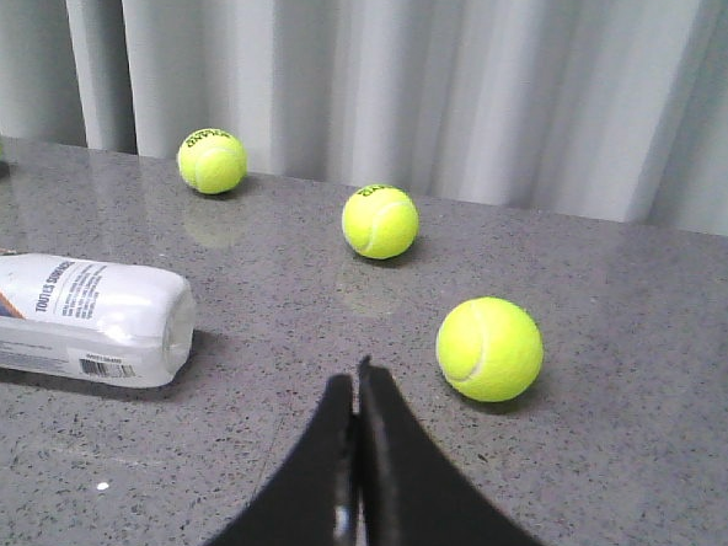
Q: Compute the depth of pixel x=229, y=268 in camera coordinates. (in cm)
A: 51.5
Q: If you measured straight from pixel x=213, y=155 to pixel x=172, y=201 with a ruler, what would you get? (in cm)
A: 6.6
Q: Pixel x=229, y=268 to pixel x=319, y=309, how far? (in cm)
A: 9.4
